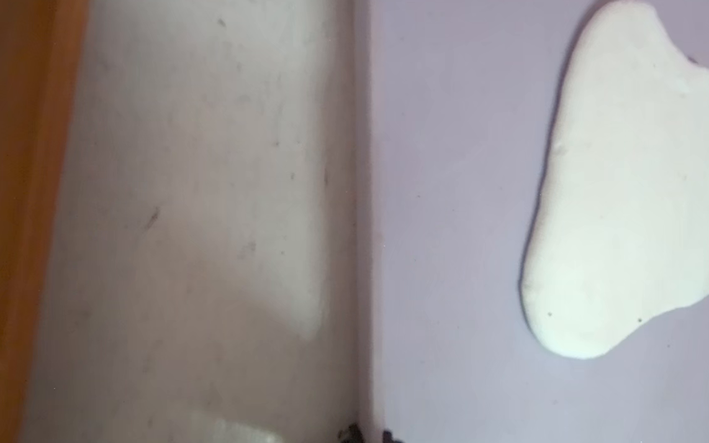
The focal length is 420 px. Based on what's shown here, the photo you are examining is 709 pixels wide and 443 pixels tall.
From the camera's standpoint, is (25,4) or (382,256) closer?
(25,4)

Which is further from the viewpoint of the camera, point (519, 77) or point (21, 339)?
point (519, 77)

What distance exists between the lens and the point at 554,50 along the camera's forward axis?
10.8 centimetres

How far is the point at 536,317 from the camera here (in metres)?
0.11

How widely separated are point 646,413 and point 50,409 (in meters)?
0.18

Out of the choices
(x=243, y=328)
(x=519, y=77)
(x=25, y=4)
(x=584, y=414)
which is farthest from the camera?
(x=584, y=414)

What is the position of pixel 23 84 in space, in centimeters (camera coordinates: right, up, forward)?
(-4.8, 1.9, 6.2)

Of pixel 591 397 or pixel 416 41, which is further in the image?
pixel 591 397

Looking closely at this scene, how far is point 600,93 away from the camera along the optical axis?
0.376 feet

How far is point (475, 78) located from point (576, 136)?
3.6 centimetres

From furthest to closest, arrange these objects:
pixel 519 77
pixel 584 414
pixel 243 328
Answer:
1. pixel 584 414
2. pixel 519 77
3. pixel 243 328

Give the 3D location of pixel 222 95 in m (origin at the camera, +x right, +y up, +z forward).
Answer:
(-0.024, 0.021, 0.077)

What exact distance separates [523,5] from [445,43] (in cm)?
2.6

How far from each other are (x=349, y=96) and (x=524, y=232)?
58 mm

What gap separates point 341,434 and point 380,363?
0.02m

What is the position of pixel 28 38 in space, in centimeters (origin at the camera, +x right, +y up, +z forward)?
(-4.7, 2.5, 6.2)

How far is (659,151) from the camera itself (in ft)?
0.42

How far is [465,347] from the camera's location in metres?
0.11

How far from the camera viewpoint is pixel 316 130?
0.08 meters

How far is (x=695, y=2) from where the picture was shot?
0.438 ft

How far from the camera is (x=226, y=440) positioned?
0.08 m

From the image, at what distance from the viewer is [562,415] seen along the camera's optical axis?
12.4 centimetres
